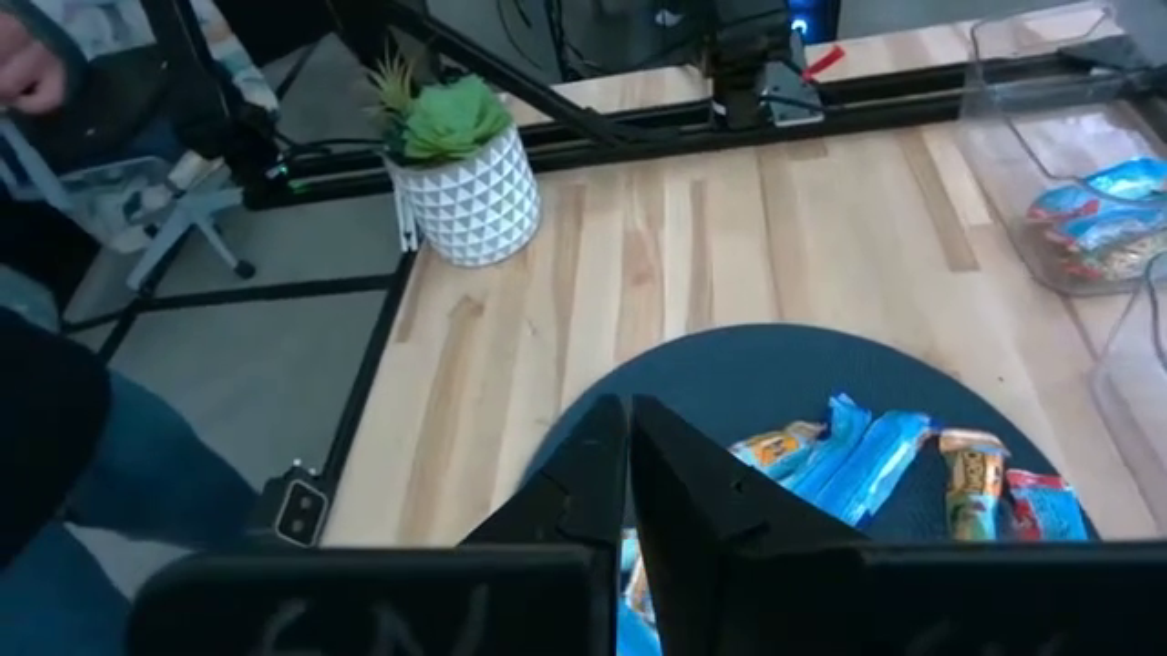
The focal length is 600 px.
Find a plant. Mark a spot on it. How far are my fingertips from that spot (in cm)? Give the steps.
Where the fingertips would meet: at (636, 423), depth ≈ 10.9 cm
Plant: at (444, 119), depth ≈ 52.9 cm
Forward = object depth - fingertip depth = 52.9 - 10.9 = 42.0 cm
Right of the fingertips ≈ -13.1 cm
Down from the fingertips ≈ -20.0 cm
Straight-line distance = sqrt(forward^2 + right^2 + down^2) = sqrt(42.0^2 + (-13.1)^2 + (-20.0)^2) = 48.3 cm
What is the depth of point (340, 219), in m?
2.198
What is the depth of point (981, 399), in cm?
41.8
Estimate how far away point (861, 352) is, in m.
0.463
